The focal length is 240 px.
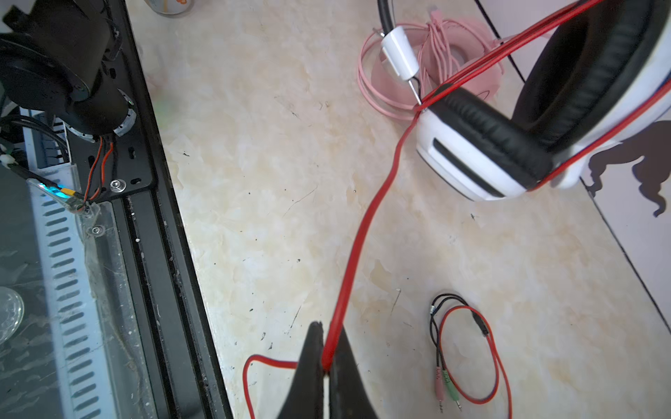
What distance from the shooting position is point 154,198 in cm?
29.1

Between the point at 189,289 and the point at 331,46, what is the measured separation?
41.3 centimetres

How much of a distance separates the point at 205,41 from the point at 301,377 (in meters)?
0.441

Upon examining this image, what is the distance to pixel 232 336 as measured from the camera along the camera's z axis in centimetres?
26.9

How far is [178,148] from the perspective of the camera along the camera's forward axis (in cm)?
31.1

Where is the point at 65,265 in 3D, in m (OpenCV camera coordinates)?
(-0.274, 0.067, 0.248)

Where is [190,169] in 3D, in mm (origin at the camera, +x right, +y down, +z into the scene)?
(-176, -35, 307)

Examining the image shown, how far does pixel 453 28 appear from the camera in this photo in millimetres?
372

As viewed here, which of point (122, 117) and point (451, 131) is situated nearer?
point (451, 131)

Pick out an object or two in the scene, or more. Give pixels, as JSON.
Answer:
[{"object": "red cable", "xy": [366, 217]}]

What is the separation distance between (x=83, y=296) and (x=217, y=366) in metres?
0.154

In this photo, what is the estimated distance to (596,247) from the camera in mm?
435

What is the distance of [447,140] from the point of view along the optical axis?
159 mm

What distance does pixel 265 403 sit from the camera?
260 mm

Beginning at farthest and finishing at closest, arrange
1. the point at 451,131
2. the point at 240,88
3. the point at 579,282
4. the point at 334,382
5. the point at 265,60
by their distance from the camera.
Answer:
the point at 579,282 → the point at 265,60 → the point at 240,88 → the point at 451,131 → the point at 334,382

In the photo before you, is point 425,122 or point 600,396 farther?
point 600,396

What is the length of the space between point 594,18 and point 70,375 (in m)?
0.482

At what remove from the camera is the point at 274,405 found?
261 millimetres
